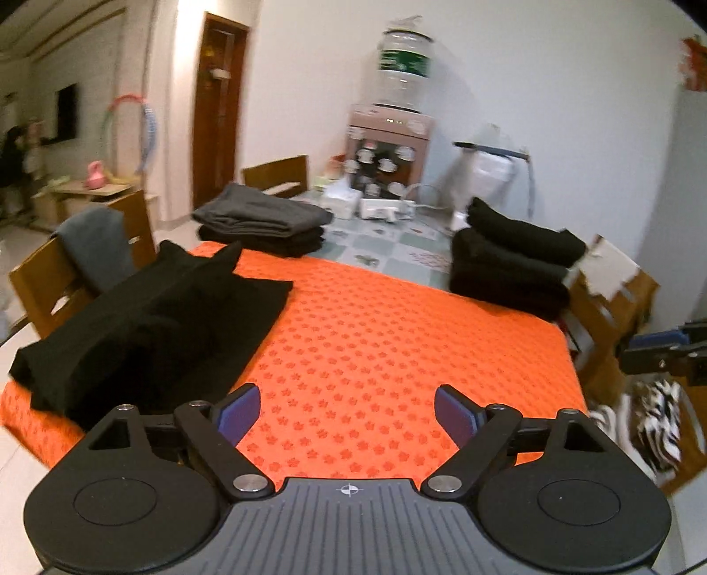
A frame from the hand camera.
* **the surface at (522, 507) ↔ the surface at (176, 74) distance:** 315.4 cm
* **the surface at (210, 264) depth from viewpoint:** 42.1 cm
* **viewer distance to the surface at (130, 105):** 213.3 cm
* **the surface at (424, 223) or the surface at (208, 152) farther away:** the surface at (208, 152)
